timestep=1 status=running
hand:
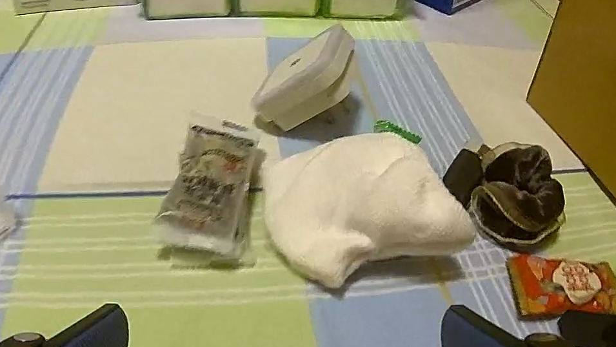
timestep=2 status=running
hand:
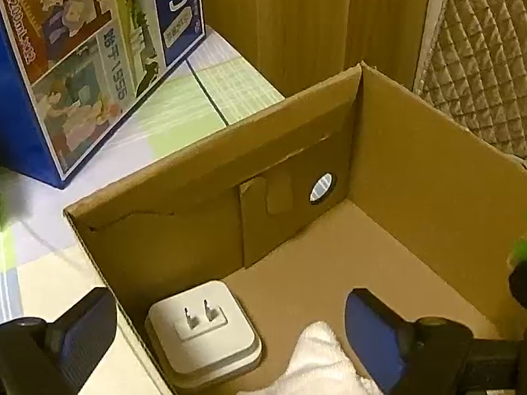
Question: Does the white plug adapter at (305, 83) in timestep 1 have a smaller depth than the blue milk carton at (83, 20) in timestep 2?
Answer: yes

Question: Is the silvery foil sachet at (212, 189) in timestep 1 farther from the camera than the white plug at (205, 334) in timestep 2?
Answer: no

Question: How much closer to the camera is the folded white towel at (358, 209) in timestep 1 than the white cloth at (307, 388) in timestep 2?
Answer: 1.6 inches

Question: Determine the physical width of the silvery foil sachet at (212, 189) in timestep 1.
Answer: 1.5 inches

